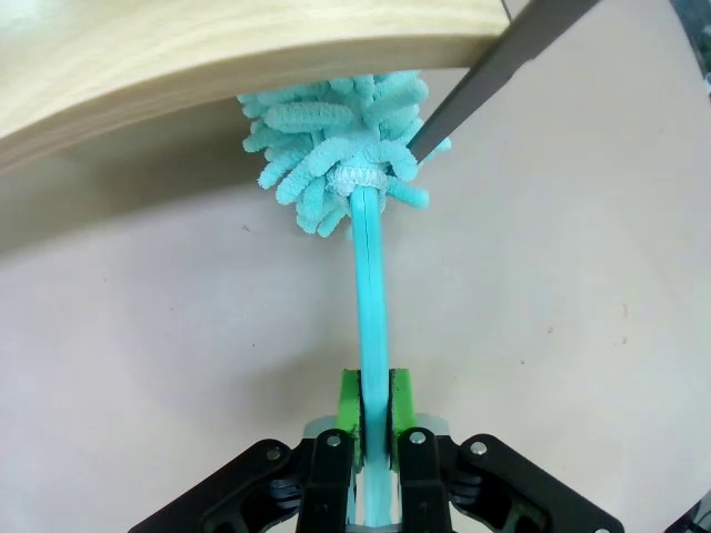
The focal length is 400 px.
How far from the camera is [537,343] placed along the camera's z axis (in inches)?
9.43

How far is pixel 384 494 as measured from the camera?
0.416 ft

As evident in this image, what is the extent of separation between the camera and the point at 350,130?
5.30 inches

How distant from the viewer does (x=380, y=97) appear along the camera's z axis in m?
0.135

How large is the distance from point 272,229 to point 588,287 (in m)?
0.212

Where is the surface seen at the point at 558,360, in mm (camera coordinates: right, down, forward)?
(138, 57, 242)

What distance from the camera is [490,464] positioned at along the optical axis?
0.298 ft

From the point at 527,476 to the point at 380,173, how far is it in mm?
104

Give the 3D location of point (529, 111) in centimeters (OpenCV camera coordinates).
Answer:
(11.8, -11.1, 23.6)

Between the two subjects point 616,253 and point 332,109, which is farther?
point 616,253

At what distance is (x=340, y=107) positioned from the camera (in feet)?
0.436

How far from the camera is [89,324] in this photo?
20.0 centimetres

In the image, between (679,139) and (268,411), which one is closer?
(268,411)

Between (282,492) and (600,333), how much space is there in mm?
250

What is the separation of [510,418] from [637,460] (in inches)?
6.30

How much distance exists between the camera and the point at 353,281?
0.222 meters

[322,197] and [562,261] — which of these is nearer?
[322,197]

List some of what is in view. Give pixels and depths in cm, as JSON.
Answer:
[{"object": "teal duster", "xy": [334, 150], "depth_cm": 13.2}]
